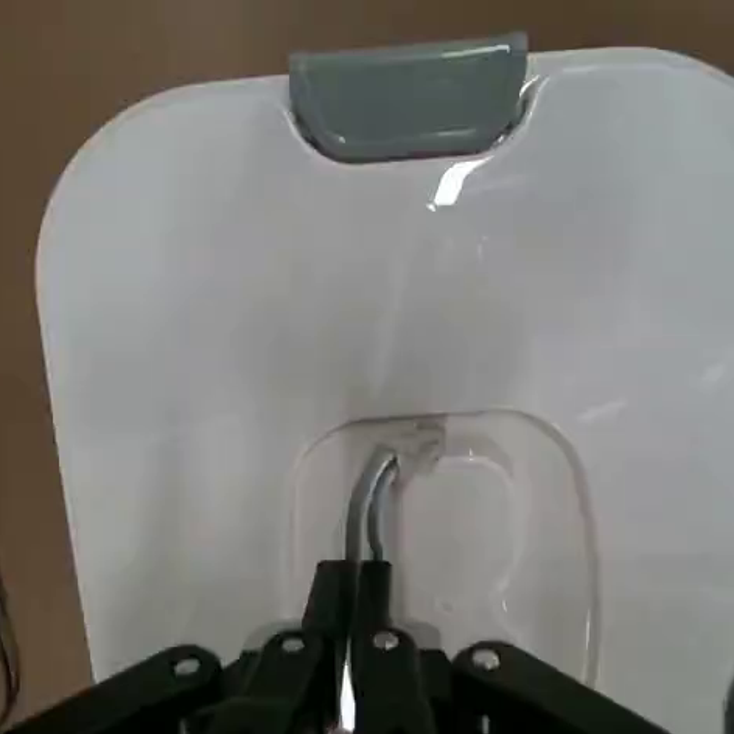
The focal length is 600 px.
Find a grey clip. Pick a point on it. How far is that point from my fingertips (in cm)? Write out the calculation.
Where the fingertips would meet: pixel (357, 586), depth: about 15.6 cm
Grey clip: pixel (422, 100), depth: about 15.0 cm
Ahead = object depth - fingertip depth = 15.0 - 15.6 = -0.6 cm
Right of the fingertips: about 1.6 cm
Down from the fingertips: about -12.4 cm
Total distance = sqrt(ahead^2 + right^2 + down^2) = sqrt((-0.6)^2 + 1.6^2 + (-12.4)^2) = 12.5 cm
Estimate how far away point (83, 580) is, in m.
0.17
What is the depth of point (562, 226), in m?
0.16
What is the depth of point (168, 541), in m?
0.17
